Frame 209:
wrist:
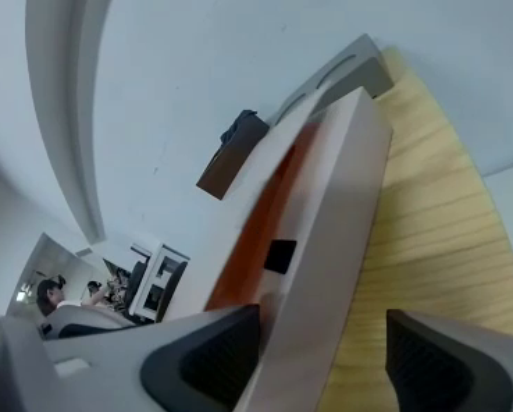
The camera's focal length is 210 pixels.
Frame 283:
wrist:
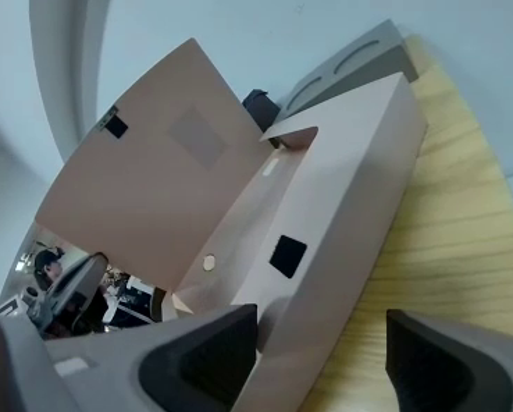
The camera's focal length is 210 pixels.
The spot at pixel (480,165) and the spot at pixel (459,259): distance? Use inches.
2.8 inches
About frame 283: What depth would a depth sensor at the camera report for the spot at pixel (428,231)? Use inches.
4.0 inches
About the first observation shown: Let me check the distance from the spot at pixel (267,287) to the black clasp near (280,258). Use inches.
0.7 inches
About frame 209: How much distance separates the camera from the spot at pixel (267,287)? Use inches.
4.3 inches
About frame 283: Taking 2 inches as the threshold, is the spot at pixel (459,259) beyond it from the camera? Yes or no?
yes
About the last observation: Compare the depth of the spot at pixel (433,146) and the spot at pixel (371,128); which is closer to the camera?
the spot at pixel (371,128)
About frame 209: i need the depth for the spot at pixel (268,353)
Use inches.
3.6 inches
